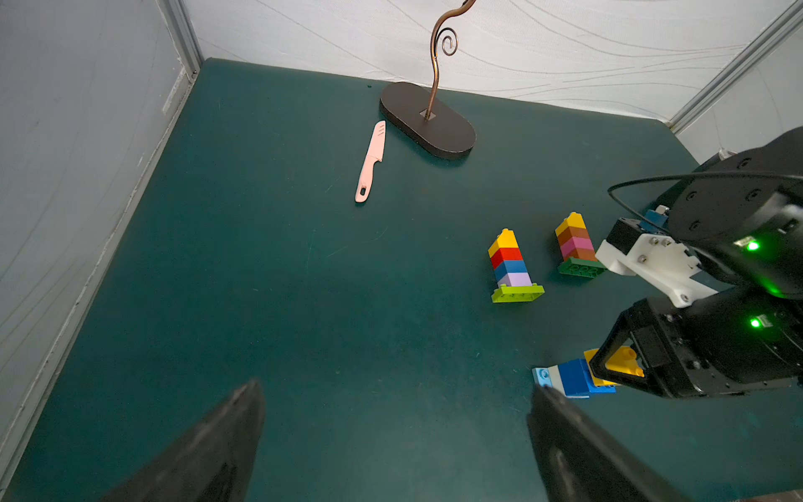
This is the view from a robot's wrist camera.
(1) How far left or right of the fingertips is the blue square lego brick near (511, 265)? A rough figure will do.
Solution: right 161 millimetres
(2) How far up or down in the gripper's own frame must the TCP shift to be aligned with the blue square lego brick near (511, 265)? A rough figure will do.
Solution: down 115 millimetres
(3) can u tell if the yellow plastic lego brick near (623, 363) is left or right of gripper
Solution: right
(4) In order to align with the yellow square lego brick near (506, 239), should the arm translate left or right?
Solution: right
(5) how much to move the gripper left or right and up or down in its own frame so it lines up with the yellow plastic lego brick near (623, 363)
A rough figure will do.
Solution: right 213 millimetres and down 125 millimetres
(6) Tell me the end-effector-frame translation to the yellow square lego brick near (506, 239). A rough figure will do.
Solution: right 162 millimetres, down 94 millimetres and forward 311 millimetres
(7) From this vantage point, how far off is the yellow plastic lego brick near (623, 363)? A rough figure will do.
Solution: 264 millimetres
